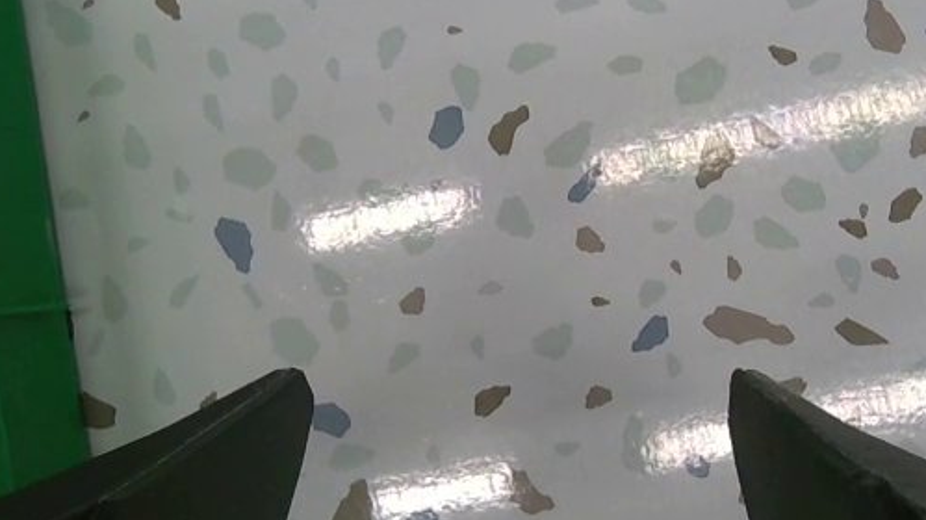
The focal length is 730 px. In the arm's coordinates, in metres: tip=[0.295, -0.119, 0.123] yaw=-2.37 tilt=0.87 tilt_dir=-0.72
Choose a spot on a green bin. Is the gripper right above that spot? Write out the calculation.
Green bin: at (17, 431)
Spot straight below the gripper: (556, 343)
Offset right in the image: about -0.168 m
Offset up in the image: about -0.026 m
Image right, in the arm's axes = (cos(yaw), sin(yaw)) = (cos(-2.37), sin(-2.37)) = (-0.717, -0.697)
Image up, in the arm's axes = (-sin(yaw), cos(yaw)) = (0.697, -0.717)
Move = offset right * image right + offset up * image up = -0.168 * (-0.717, -0.697) + (-0.026) * (0.697, -0.717) = (0.102, 0.136) m
Goal = tip + move = (0.295, -0.119) + (0.102, 0.136) = (0.397, 0.017) m
Distance to move = sqrt(0.102^2 + 0.136^2) = 0.170 m
Lined up (within 0.02 m)? 0.170 >= 0.02, so no
